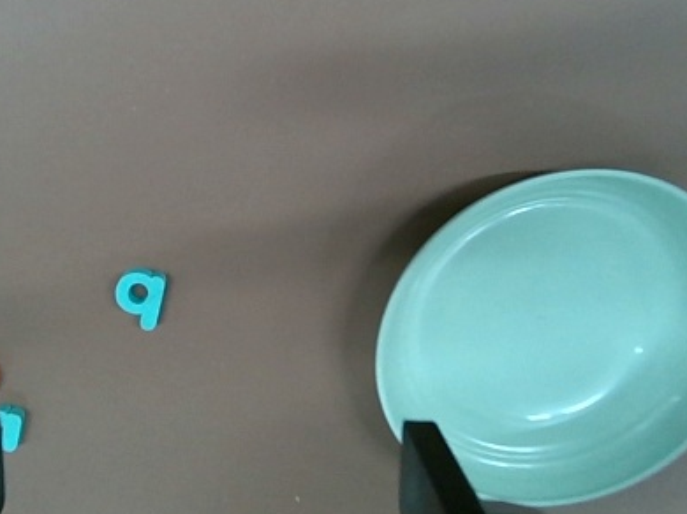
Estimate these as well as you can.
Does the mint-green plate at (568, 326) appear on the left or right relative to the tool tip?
Right.

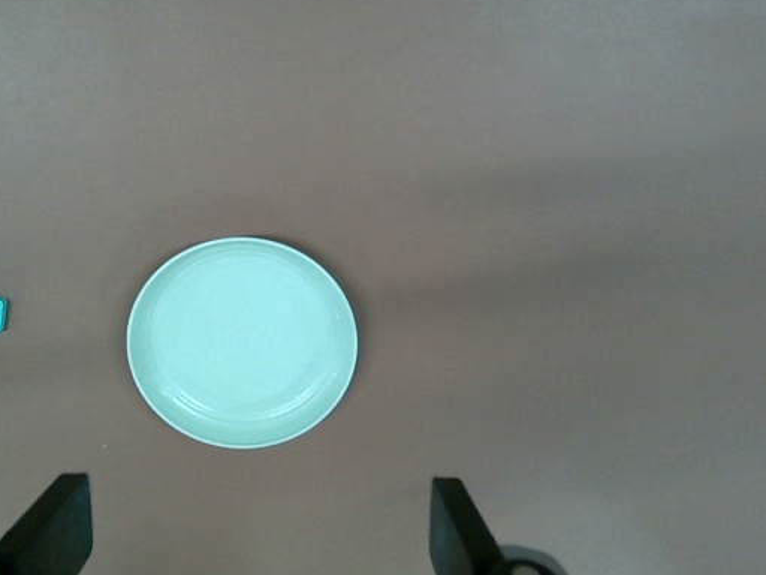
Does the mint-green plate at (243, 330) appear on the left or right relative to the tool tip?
Left.

